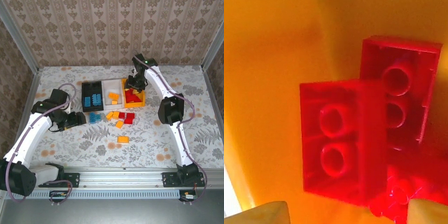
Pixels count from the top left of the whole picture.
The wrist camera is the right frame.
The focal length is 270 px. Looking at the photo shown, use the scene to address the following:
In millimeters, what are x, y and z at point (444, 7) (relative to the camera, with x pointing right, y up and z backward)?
(48, 47, -119)

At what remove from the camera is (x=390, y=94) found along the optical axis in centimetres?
11.0

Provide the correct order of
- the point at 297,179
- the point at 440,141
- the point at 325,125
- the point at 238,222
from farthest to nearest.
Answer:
the point at 440,141 > the point at 297,179 > the point at 325,125 > the point at 238,222

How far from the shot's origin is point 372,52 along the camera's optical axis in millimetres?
115

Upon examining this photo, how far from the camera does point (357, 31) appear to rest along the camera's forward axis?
0.137 meters

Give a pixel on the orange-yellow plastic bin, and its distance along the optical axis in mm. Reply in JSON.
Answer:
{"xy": [245, 45], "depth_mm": 97}

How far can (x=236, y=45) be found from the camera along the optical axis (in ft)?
0.309

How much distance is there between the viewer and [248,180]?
0.097 meters

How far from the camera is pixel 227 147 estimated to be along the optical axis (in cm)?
9.3

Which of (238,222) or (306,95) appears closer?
(238,222)

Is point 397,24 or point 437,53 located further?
point 397,24

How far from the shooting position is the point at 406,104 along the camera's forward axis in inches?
4.34

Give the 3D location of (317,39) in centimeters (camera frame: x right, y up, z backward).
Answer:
(-0.9, 3.6, -13.7)

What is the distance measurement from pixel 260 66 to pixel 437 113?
0.088 meters

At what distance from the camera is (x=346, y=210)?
159 mm

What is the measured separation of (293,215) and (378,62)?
74 millimetres

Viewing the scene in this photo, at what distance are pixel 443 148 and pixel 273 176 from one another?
8.7 centimetres

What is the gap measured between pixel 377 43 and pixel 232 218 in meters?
0.081
